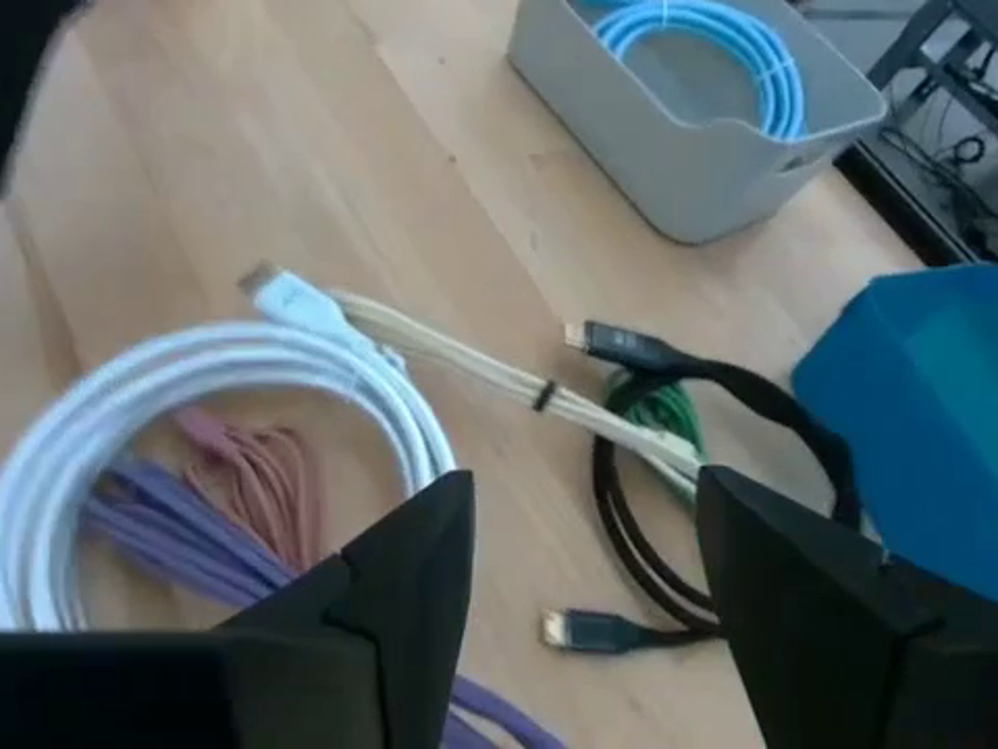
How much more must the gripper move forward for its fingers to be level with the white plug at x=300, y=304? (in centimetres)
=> 13.7
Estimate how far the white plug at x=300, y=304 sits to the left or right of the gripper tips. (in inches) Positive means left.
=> +3.6
